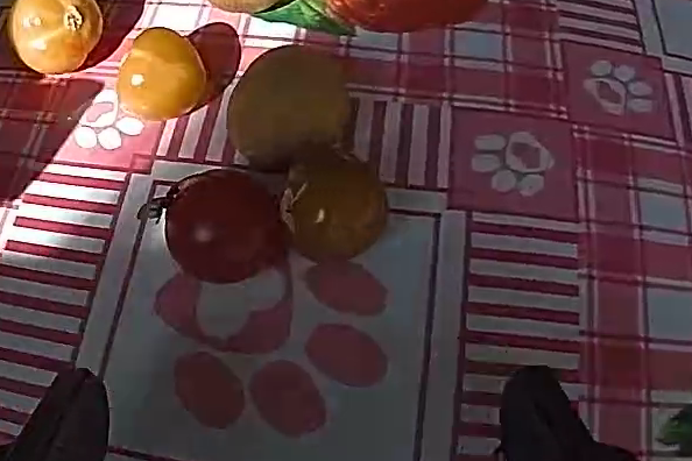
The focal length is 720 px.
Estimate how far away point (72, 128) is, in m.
0.170
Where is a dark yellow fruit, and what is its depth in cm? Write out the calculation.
Location: (334, 205)
Edges: (331, 146), (337, 259)
Apparent span = √((337 − 331)² + (259 − 146)²) = 113 px
Actual span ≈ 2.2 cm
Distance = focal length × actual span ÷ apparent span = 720 × 2.2 ÷ 113 = 14.0 cm
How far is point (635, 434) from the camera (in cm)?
12.6
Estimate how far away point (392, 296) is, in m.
0.144
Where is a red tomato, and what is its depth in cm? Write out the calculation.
Location: (221, 225)
Edges: (169, 251), (280, 200)
Apparent span = √((280 − 169)² + (251 − 200)²) = 122 px
Actual span ≈ 2.4 cm
Distance = focal length × actual span ÷ apparent span = 720 × 2.4 ÷ 122 = 14.2 cm
